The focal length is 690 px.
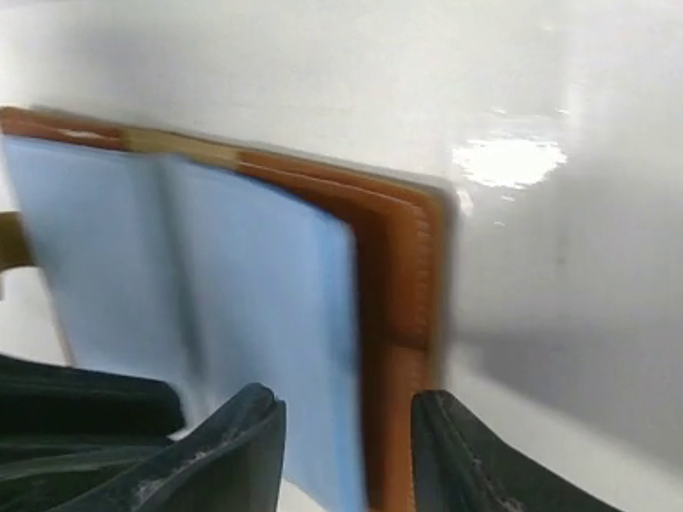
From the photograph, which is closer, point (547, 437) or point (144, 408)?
point (547, 437)

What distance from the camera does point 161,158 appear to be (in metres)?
0.194

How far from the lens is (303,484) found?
20.2 cm

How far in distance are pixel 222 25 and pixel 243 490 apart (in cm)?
11.1

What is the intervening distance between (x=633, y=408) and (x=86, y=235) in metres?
0.172

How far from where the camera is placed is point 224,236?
18.5 cm

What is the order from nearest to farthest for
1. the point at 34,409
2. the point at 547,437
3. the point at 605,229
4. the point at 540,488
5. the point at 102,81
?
the point at 540,488 < the point at 605,229 < the point at 547,437 < the point at 34,409 < the point at 102,81

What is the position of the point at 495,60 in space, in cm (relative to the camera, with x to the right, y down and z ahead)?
(2.9, -3.6, 13.0)

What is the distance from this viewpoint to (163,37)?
0.590 feet

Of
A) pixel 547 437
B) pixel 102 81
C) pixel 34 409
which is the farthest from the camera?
pixel 102 81

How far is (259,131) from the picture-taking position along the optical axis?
6.80 inches

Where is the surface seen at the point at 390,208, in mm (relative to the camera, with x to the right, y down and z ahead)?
(11, -10, 153)

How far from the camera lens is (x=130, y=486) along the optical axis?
0.279 ft

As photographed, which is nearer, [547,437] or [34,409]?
[547,437]

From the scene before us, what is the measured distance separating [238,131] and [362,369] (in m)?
0.068

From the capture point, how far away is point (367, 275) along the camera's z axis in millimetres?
164

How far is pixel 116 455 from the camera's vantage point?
165 mm

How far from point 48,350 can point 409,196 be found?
20.6 cm

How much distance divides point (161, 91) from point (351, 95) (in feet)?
0.205

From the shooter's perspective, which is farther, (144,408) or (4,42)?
(4,42)

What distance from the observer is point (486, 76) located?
0.132m

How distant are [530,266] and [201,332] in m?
0.110

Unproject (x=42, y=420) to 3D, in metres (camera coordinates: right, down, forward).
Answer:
(-0.079, 0.043, 0.179)
